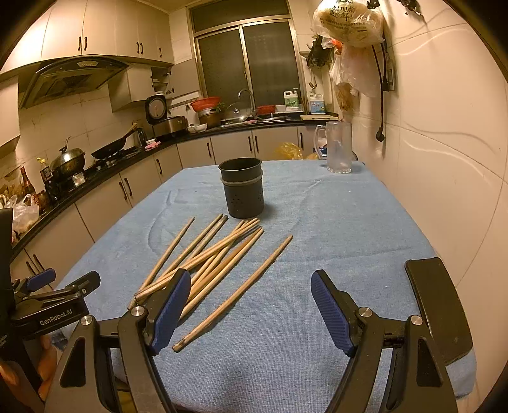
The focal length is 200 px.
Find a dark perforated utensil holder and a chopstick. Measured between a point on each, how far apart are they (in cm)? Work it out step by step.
Dark perforated utensil holder: pixel (242, 174), depth ≈ 32.8 cm
Chopstick: pixel (253, 278), depth ≈ 23.9 cm
Difference across the image ≈ 15.3 cm
Depth difference = 32.8 - 23.9 = 8.9 cm
Distance = √(difference across the image² + depth difference²) = √(15.3² + 8.9²) = 17.7 cm
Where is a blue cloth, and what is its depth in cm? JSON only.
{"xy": [270, 357], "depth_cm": 15.2}
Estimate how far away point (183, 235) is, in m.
0.352
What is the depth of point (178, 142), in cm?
160.8
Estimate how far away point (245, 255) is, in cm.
28.8
